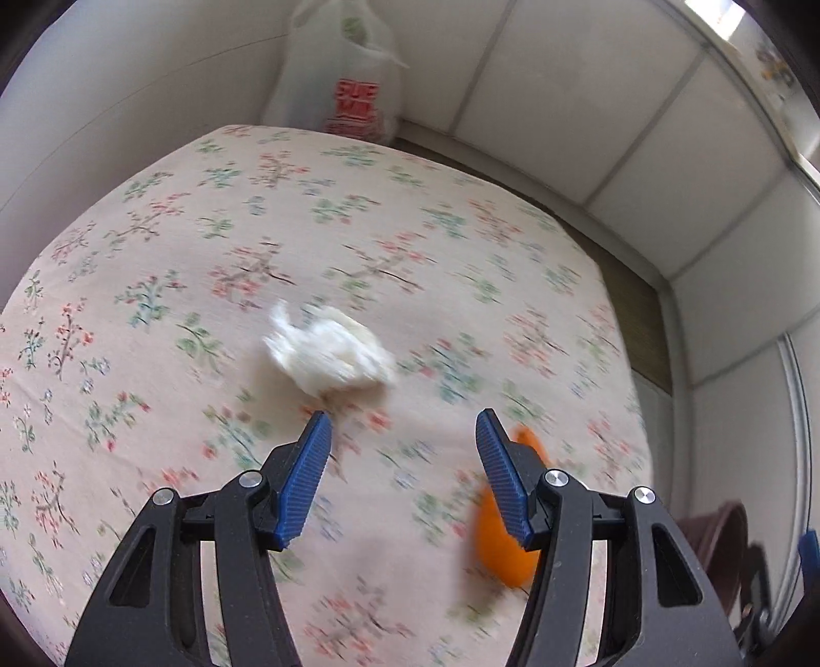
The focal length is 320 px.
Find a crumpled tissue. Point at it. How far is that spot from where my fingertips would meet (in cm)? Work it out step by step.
Where the fingertips would meet: at (404, 422), depth ≈ 13.1 cm
Crumpled tissue: at (328, 354), depth ≈ 14.4 cm
Ahead = object depth - fingertip depth = 14.4 - 13.1 = 1.3 cm
Right of the fingertips ≈ -3.5 cm
Down from the fingertips ≈ -2.8 cm
Distance = √(ahead² + right² + down²) = √(1.3² + (-3.5)² + (-2.8)²) = 4.7 cm
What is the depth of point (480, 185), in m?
0.290
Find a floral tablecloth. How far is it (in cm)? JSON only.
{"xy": [154, 267], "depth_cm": 16.3}
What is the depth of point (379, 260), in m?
0.211
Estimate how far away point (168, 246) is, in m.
0.173
